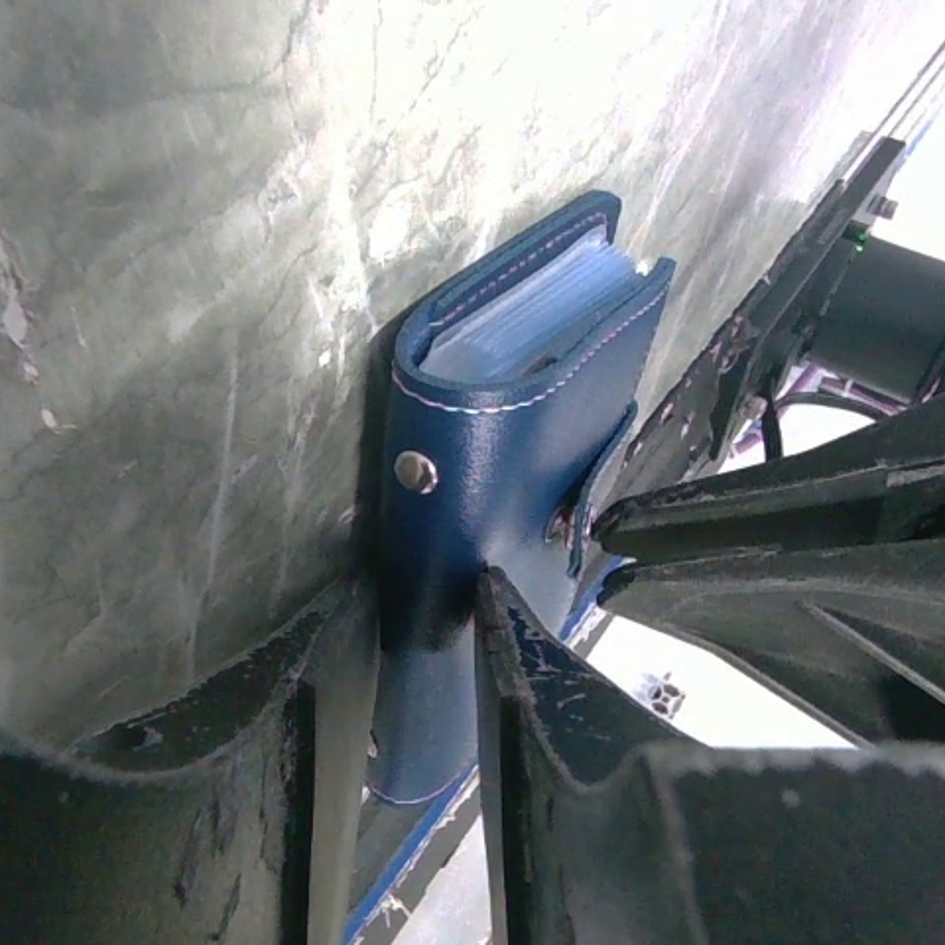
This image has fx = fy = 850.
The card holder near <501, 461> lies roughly 0.034 m from the fingertips.
